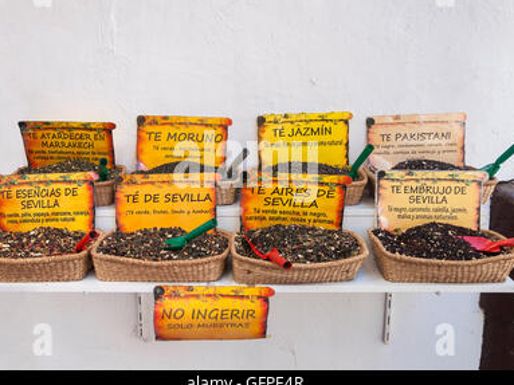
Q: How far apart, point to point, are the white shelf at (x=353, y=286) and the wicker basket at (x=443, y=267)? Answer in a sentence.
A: The 3D distance between the white shelf at (x=353, y=286) and the wicker basket at (x=443, y=267) comes to 0.5 feet.
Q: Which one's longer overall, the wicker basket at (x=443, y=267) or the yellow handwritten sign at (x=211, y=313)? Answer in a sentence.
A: Measured along its longest side, the larger of the wicker basket at (x=443, y=267) and the yellow handwritten sign at (x=211, y=313) is the wicker basket.
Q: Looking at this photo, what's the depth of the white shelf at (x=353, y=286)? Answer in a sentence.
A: The photo places the white shelf at (x=353, y=286) at a depth of 4.1 feet.
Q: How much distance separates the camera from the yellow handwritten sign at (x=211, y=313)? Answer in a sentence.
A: In this image, the depth of the yellow handwritten sign at (x=211, y=313) is roughly 4.0 feet.
